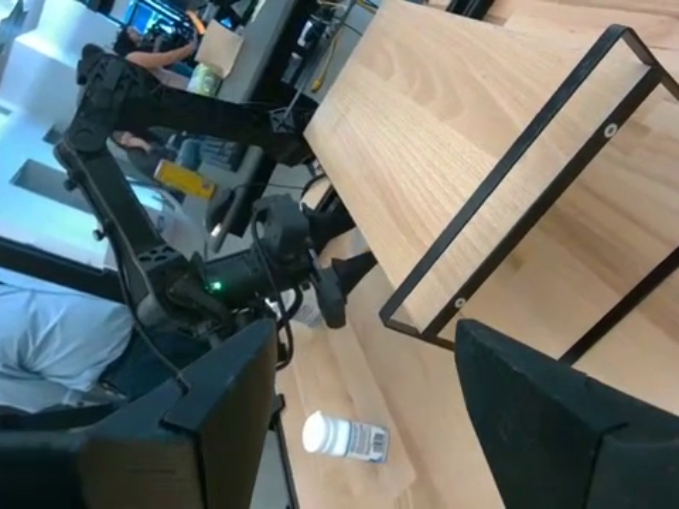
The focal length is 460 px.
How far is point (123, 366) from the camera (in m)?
1.39
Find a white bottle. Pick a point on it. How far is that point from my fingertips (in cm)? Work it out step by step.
Where the fingertips would meet: pixel (371, 336), depth ~ 10.9 cm
White bottle: pixel (335, 437), depth ~ 46.6 cm
Ahead = object depth - fingertip depth = 46.6 - 10.9 = 35.7 cm
Right of the fingertips ~ -0.2 cm
Down from the fingertips ~ 16.4 cm
Straight-line distance = sqrt(ahead**2 + right**2 + down**2) = sqrt(35.7**2 + (-0.2)**2 + 16.4**2) = 39.3 cm
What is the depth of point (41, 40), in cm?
395.9
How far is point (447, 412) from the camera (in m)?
0.45
